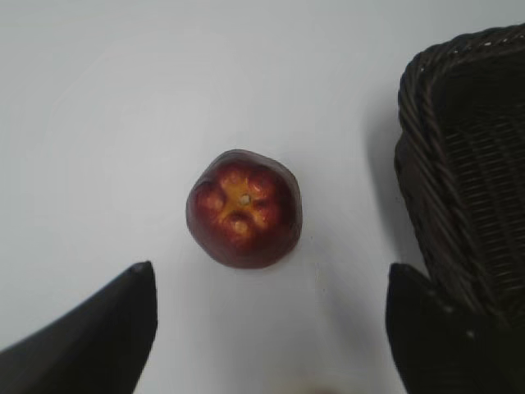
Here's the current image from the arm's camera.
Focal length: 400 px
Q1. Robot self-check: advance 4 cm in gripper direction; still short of the apple? (yes/no)
A1. yes

Q2. How far does the black basket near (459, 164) sit from the gripper fingertips? Give it in cm.
A2. 25.5 cm

Q3. Is the gripper more to the left than the apple is? (yes/no)
A3. no

